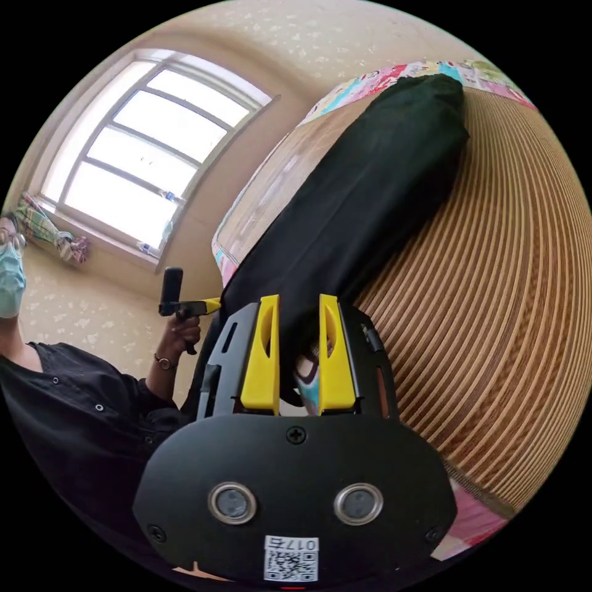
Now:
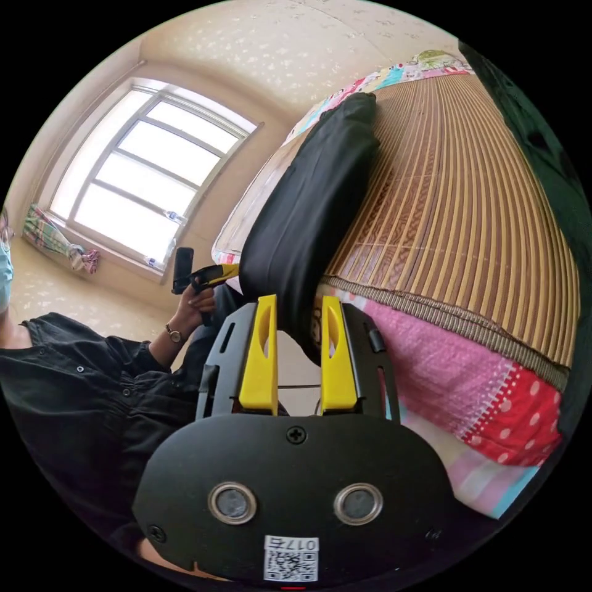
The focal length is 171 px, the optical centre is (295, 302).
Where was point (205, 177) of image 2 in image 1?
[209, 152]
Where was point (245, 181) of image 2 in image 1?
[254, 160]
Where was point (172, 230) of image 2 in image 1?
[169, 212]
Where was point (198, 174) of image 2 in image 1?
[201, 149]
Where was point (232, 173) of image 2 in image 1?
[240, 150]
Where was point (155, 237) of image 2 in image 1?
[150, 220]
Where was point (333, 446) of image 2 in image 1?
on the gripper
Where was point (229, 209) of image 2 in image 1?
[234, 191]
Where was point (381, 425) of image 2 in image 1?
on the gripper
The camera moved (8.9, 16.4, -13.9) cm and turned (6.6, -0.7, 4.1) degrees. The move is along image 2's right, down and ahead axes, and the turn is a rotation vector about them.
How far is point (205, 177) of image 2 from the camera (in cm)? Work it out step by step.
Match in image 1: (209, 152)
Lens distortion: too large to triangulate
Estimated depth ≈ 156.5 cm
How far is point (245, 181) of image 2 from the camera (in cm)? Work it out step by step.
Match in image 1: (254, 160)
Lens distortion: too large to triangulate
Estimated depth ≈ 161.9 cm
